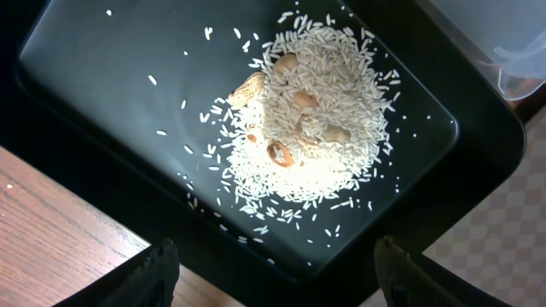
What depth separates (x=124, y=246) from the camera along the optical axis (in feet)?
0.68

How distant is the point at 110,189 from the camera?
166 millimetres

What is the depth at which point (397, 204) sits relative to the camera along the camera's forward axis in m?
0.20

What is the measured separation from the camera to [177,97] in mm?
175

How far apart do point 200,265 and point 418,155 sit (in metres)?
0.16

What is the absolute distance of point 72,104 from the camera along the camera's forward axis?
0.18m

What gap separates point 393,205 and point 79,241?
0.23 m

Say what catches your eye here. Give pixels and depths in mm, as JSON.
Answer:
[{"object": "black tray", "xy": [101, 69], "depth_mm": 170}]

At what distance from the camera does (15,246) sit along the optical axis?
20.7 cm

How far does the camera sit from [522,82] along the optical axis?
17.0cm

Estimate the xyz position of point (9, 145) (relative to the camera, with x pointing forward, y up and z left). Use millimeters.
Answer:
(141, 4, 137)

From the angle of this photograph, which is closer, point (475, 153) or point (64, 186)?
point (64, 186)

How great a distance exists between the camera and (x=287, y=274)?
0.709 feet

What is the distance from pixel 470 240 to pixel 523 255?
47 mm

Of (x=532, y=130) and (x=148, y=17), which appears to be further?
(x=532, y=130)

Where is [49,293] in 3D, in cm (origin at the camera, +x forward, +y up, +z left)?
(21.9, -11.2, 18.1)

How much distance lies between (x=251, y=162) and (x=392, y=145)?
96 millimetres

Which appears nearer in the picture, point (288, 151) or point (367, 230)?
point (288, 151)
